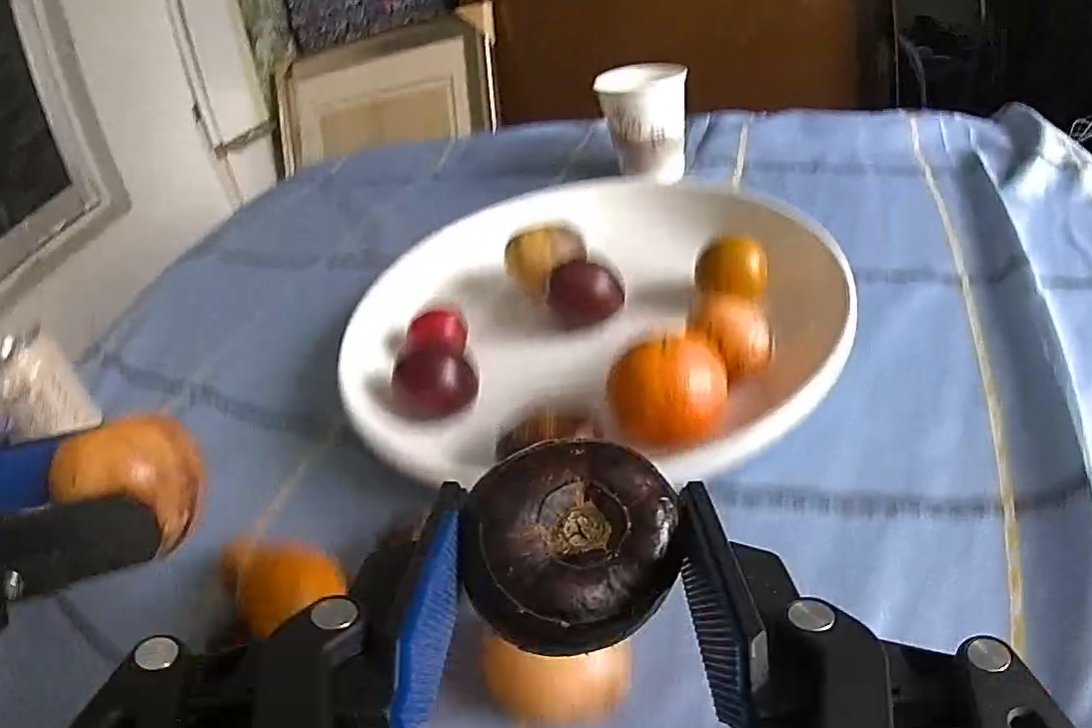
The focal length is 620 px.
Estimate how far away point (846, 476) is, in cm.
22.7
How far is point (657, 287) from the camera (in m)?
0.351
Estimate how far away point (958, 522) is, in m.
0.196
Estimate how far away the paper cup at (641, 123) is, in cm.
48.7
